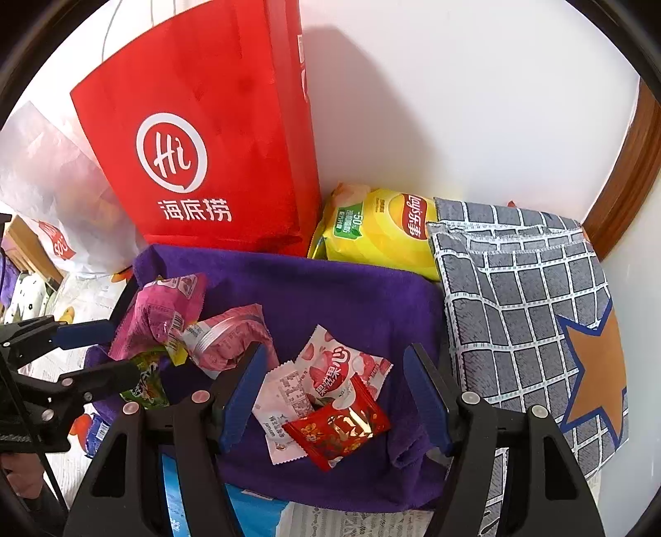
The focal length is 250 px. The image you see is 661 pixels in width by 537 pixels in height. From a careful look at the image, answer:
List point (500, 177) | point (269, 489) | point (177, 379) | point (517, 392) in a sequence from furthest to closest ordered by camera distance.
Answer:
point (500, 177), point (177, 379), point (517, 392), point (269, 489)

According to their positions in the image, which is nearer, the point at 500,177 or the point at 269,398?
the point at 269,398

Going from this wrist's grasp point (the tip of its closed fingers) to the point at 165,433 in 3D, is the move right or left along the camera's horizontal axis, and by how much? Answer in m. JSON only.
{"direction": "left", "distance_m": 0.056}

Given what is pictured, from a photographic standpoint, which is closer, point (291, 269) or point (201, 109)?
point (201, 109)

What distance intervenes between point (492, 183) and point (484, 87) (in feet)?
0.444

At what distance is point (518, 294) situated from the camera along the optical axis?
0.725ft

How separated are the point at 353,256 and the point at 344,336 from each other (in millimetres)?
80

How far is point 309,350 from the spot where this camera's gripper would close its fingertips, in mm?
88

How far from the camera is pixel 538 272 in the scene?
0.223 meters

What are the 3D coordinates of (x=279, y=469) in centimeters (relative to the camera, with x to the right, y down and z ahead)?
(-4.6, 15.2, 16.0)

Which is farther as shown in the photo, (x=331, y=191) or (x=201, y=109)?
(x=331, y=191)

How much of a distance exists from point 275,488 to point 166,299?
0.181 m

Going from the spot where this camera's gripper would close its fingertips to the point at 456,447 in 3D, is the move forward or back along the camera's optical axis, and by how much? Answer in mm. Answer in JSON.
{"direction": "back", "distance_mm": 71}

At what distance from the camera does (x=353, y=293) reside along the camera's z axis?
0.801ft

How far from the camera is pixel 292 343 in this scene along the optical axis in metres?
0.225

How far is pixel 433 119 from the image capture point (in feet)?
0.736

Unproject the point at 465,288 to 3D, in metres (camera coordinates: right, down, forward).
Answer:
(0.108, 0.006, 0.193)

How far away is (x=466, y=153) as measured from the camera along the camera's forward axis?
0.251m

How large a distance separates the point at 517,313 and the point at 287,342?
0.762 feet

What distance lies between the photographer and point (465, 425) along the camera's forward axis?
0.063m

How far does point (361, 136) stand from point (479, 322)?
0.750 feet

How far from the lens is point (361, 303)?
24.1 centimetres

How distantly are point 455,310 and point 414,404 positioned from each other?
0.079 metres

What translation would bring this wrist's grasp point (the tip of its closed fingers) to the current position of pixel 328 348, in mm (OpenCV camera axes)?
(-7, 20, 81)

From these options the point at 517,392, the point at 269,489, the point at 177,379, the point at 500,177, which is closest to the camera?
the point at 269,489

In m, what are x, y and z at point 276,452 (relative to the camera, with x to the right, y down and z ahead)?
(-0.048, 0.138, 0.168)

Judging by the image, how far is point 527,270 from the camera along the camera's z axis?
0.745 ft
